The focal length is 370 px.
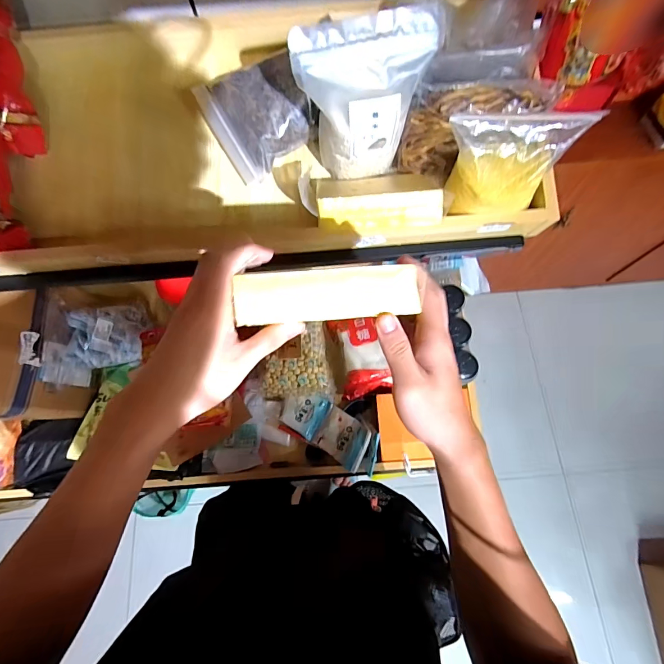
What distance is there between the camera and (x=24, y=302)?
62.6 cm

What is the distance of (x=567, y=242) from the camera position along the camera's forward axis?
1.070m

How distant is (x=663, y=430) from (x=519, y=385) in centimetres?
42.4

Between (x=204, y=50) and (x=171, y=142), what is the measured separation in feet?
0.441

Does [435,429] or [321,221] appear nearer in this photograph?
[435,429]

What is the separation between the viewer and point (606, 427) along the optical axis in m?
1.251

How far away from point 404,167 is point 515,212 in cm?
15.6

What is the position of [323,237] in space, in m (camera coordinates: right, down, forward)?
(-0.011, -0.128, 0.501)

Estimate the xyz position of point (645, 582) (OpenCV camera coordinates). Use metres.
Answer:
(0.913, 0.729, 1.077)

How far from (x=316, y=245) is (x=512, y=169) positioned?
0.247 meters

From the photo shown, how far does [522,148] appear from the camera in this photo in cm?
38.5

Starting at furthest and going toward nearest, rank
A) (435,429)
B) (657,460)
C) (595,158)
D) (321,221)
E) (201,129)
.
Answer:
(657,460) > (595,158) > (201,129) > (321,221) > (435,429)

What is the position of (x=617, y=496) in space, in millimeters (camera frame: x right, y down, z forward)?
(923, 533, 1194)

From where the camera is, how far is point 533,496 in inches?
51.43

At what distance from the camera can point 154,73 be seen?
528 millimetres

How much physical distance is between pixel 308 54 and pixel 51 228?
417 millimetres

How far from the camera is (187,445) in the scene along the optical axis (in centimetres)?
77.0

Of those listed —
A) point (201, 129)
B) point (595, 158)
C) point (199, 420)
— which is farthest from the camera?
point (595, 158)

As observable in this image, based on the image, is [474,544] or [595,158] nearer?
[474,544]

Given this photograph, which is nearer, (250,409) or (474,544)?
(474,544)

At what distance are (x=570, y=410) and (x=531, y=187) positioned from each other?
46.42 inches

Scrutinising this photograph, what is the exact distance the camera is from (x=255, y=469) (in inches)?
30.91

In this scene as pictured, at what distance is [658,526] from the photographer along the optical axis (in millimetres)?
1112
